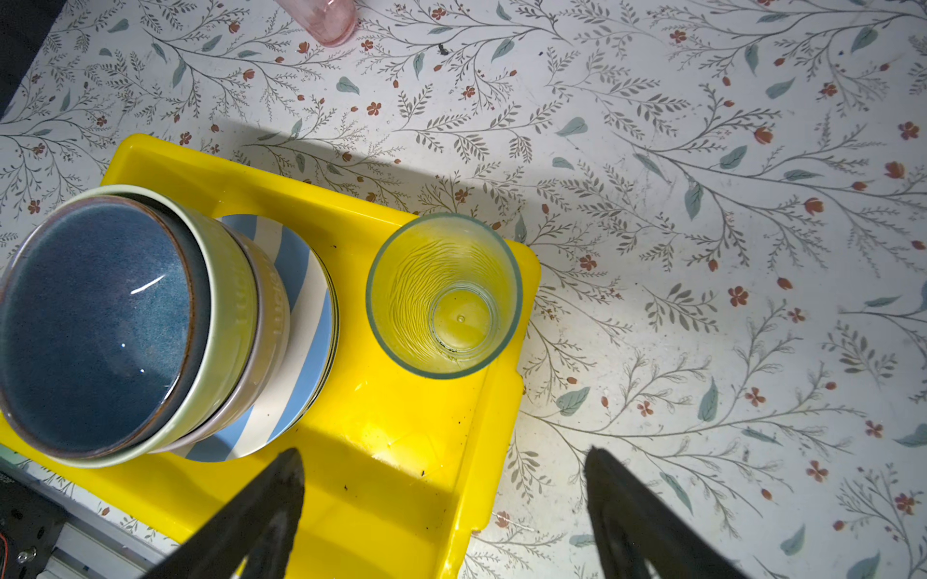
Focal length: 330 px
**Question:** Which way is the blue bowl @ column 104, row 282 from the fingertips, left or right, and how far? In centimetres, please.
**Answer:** 23.9 cm to the left

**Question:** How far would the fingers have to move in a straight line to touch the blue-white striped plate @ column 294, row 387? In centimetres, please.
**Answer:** 22.0 cm

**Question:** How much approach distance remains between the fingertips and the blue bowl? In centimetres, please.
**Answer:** 14.6 cm

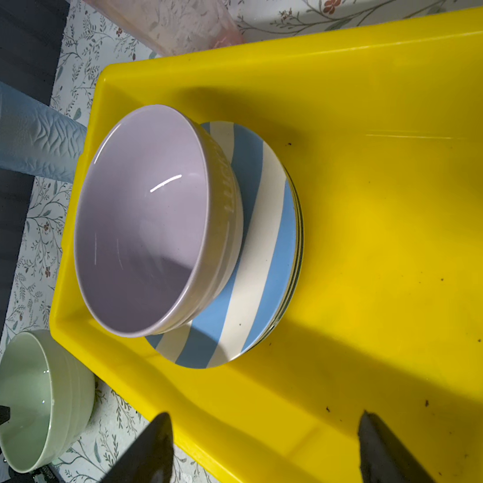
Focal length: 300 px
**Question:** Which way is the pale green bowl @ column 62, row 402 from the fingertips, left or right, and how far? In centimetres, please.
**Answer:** 23.0 cm to the left

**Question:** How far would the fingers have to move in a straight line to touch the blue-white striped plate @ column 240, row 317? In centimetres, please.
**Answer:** 14.4 cm

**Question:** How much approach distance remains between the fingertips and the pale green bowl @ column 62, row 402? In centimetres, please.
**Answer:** 17.6 cm

